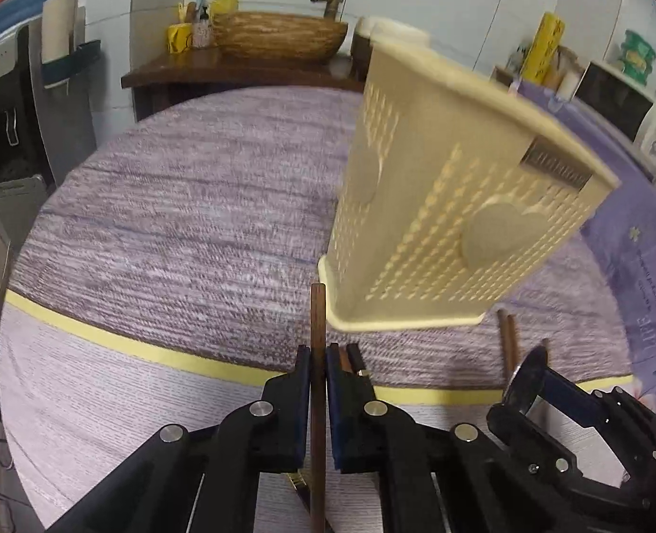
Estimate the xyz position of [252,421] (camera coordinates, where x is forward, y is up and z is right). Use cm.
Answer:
(7.0, -4.2, -2.0)

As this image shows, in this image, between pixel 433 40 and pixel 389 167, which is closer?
pixel 389 167

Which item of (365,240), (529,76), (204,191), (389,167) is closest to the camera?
(389,167)

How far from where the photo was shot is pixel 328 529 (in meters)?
0.100

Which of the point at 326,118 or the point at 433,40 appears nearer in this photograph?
the point at 326,118

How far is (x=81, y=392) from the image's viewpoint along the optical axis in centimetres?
11.3

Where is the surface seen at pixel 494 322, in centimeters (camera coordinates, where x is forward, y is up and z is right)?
(21.4, -4.5, 14.1)

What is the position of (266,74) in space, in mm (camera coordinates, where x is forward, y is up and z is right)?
(568, 453, -140)

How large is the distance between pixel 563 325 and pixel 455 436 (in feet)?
0.905

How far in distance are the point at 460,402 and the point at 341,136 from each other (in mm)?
331

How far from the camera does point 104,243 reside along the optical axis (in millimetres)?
178

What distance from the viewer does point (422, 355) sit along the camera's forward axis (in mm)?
182

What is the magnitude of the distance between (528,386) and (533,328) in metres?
0.142

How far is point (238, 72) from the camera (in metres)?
0.556

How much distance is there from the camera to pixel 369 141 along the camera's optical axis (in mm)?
119

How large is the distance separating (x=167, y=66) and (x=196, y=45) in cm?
27.0

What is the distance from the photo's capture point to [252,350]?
0.161 m

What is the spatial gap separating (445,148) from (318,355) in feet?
0.302

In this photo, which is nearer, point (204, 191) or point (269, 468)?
point (269, 468)

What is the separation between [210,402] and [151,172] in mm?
227

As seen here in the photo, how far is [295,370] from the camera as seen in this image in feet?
0.323

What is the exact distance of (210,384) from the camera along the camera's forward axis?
0.464ft

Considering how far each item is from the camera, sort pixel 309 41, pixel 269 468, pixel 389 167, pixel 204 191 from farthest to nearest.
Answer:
pixel 309 41 > pixel 204 191 > pixel 389 167 > pixel 269 468
